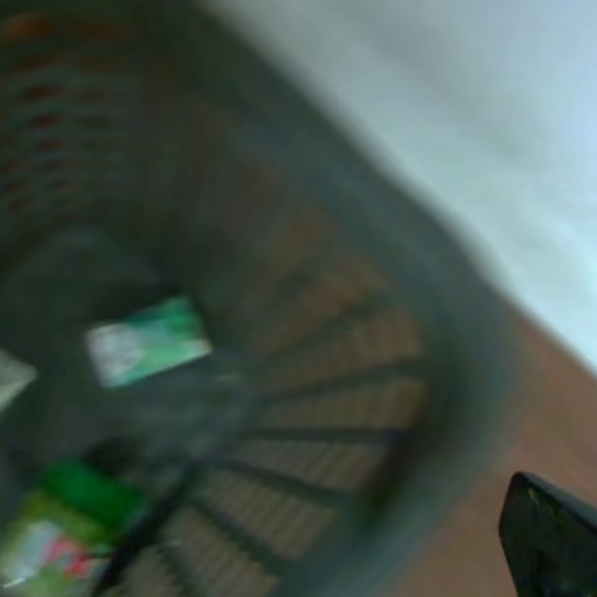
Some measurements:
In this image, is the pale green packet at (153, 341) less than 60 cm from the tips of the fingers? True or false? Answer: true
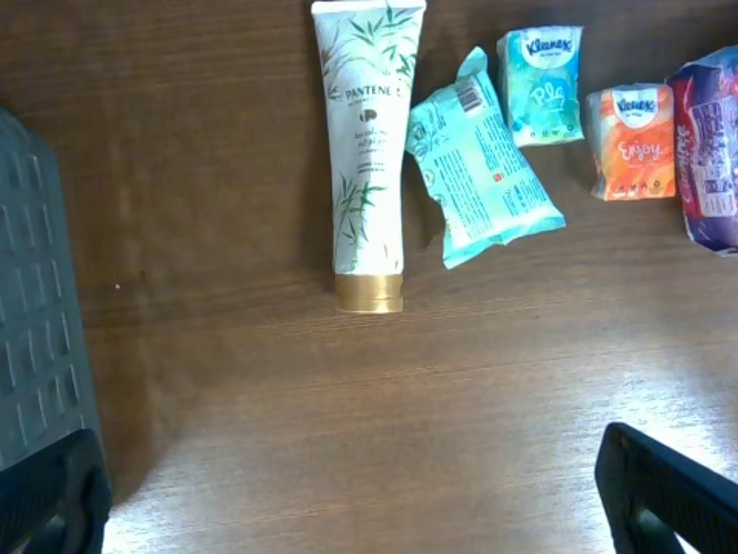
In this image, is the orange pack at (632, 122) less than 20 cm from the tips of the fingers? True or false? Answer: false
